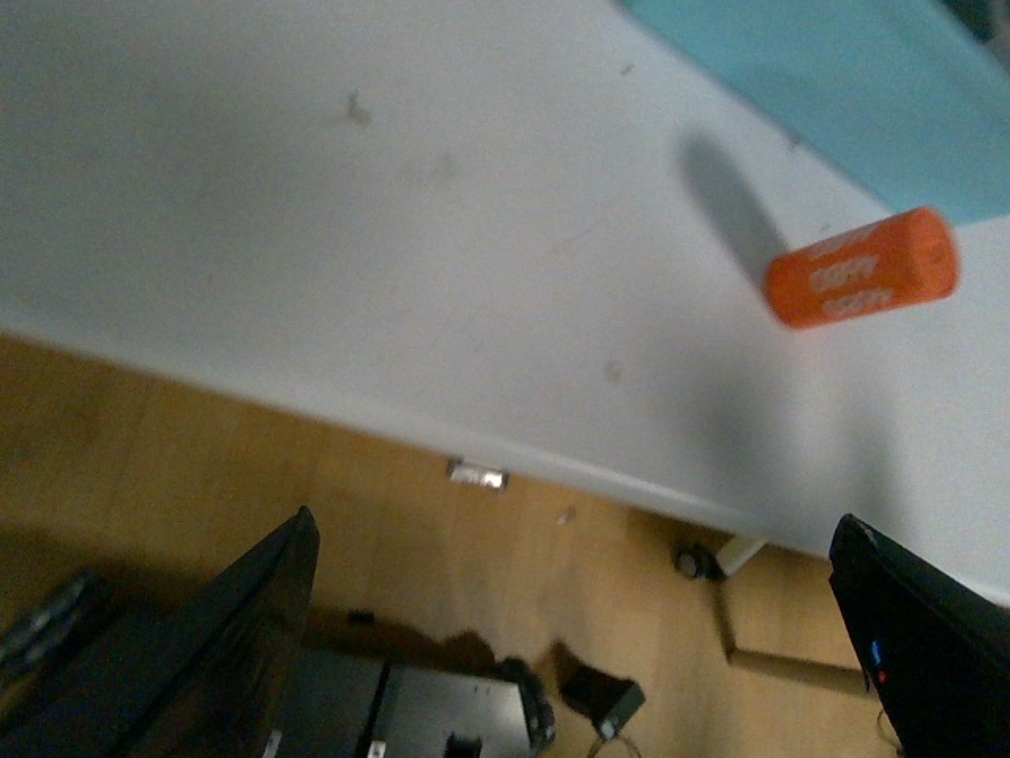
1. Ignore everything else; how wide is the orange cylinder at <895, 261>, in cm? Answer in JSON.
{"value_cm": 4.2}
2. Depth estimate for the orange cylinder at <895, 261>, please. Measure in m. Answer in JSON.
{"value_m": 0.292}
